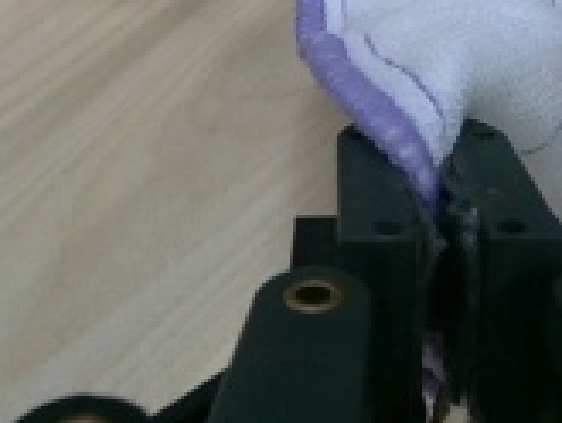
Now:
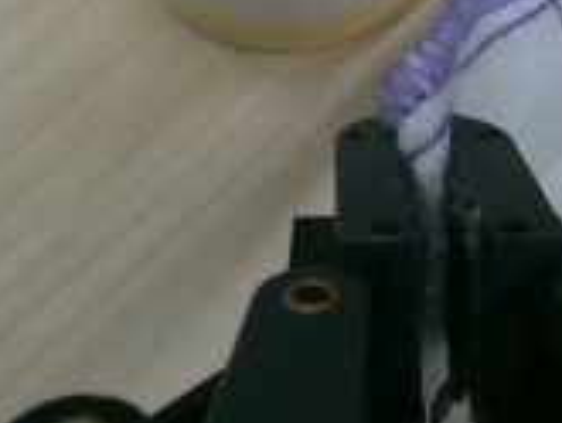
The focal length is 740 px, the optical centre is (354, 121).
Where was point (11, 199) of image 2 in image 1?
out of view
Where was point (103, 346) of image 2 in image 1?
out of view
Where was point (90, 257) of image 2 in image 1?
out of view
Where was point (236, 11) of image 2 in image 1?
out of view
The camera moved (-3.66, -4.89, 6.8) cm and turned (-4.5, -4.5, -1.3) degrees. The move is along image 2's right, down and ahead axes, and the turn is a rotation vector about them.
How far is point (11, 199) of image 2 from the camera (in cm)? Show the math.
Same point in image 1: out of view, so can't triangulate
Depth ~ 14.4 cm
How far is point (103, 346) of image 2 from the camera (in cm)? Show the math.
Same point in image 1: out of view, so can't triangulate
Depth ~ 12.9 cm
